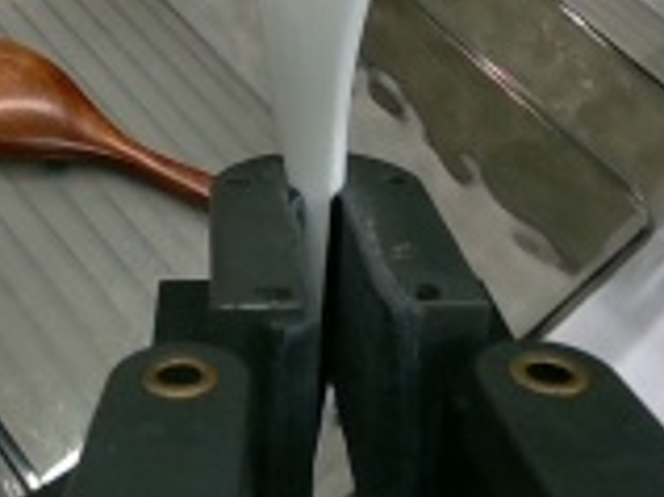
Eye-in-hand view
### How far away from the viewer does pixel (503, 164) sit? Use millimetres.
243 millimetres.

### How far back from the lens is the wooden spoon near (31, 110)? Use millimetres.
256 millimetres.

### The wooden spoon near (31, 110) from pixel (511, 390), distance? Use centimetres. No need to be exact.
22 centimetres.

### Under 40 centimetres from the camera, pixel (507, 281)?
Yes.

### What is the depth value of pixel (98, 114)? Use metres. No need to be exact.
0.27 metres.

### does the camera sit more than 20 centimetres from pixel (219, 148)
Yes.

